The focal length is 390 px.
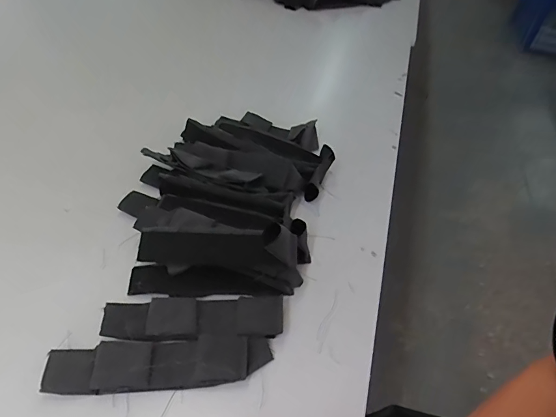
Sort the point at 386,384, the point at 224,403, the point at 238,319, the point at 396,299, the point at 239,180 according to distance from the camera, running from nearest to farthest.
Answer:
the point at 224,403 → the point at 238,319 → the point at 239,180 → the point at 386,384 → the point at 396,299

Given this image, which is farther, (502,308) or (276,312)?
(502,308)

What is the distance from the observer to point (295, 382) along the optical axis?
405mm

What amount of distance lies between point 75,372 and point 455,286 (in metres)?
1.381

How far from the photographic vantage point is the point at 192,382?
15.30 inches

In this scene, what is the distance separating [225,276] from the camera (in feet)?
1.554

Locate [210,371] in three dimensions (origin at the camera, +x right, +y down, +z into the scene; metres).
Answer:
(-0.068, 0.164, 0.392)

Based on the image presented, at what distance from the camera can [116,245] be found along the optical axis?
19.98 inches

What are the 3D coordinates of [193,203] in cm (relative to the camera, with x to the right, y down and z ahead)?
(-12.1, -0.7, 55.2)

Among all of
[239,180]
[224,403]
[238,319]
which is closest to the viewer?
[224,403]

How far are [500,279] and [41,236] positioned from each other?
4.595ft

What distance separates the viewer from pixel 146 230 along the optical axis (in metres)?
0.501

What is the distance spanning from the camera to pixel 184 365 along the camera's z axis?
1.298 feet

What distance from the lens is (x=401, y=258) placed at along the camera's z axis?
1476 mm

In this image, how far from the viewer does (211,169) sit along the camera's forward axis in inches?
23.32

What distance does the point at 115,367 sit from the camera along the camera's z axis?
0.387 metres

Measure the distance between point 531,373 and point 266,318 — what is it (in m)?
0.252

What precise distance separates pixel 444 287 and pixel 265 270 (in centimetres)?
119.7

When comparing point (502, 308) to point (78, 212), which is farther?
point (502, 308)

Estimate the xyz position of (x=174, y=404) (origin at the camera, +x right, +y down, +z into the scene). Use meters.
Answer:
(-0.102, 0.192, 0.379)

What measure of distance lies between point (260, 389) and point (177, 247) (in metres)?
0.191

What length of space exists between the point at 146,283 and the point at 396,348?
109.4 cm
